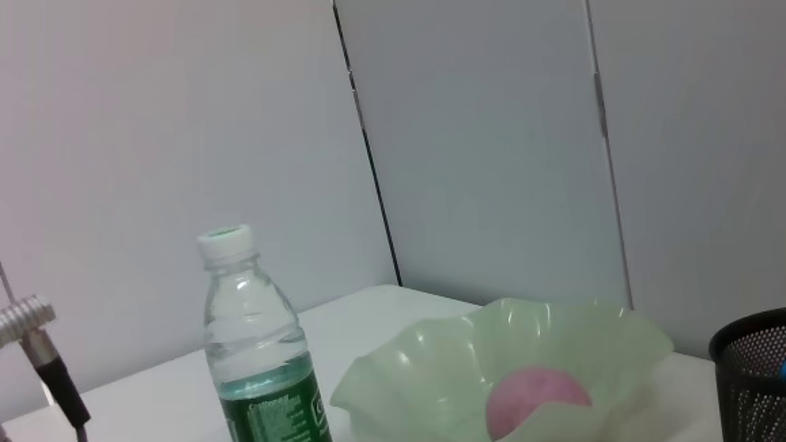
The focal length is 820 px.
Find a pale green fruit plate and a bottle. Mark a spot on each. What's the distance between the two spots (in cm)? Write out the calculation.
Pale green fruit plate: at (412, 396), depth ≈ 58.5 cm
Bottle: at (259, 355), depth ≈ 48.4 cm
Gap across the image ≈ 9.4 cm
Depth gap = 58.5 - 48.4 = 10.1 cm
Distance = sqrt(gap across the image^2 + depth gap^2) = sqrt(9.4^2 + 10.1^2) = 13.8 cm
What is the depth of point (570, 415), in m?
0.445
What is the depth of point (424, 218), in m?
0.896
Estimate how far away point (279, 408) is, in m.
0.488
